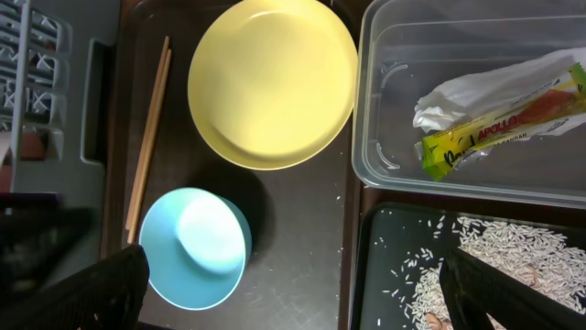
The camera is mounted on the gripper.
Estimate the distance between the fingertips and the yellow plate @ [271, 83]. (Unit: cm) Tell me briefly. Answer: approx 26.1 centimeters
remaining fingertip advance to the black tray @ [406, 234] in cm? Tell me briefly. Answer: That'd be 16.1 centimeters.
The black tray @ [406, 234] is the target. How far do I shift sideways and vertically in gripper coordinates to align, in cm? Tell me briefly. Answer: It's 11.0 centimeters to the right and 10.9 centimeters down.
